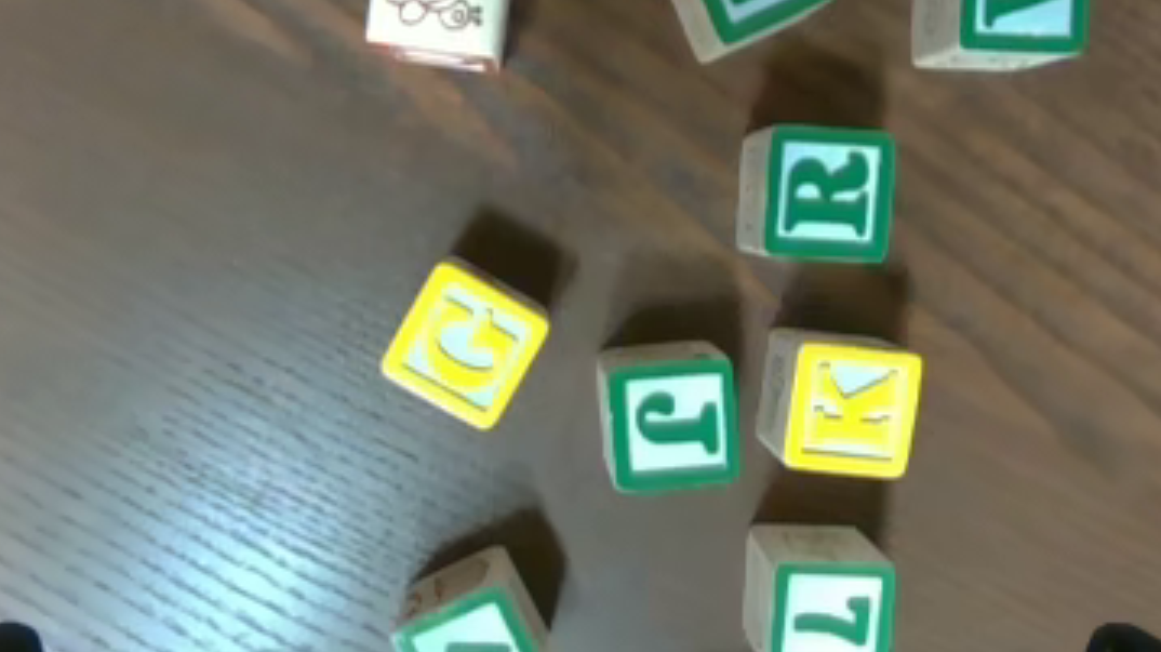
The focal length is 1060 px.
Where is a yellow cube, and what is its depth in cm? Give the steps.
Pixel: (468, 342)
Endpoints: (432, 404), (499, 286)
Apparent size = √((499 − 432)² + (404 − 286)²) = 136 px
True size ≈ 3.2 cm
Distance from the camera = focal length × true size / apparent size = 1060 × 3.2 / 136 = 24.9 cm
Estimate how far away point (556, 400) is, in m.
0.28
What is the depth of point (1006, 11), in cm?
24.0
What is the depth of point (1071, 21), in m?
0.24
